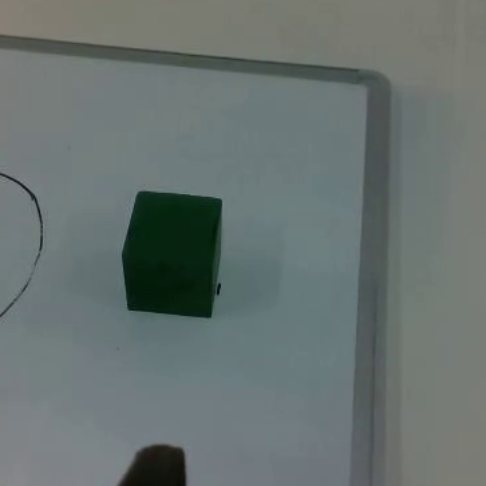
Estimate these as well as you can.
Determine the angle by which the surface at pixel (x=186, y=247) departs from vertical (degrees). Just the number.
85
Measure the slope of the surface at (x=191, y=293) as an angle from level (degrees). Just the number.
88
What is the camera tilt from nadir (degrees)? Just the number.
43
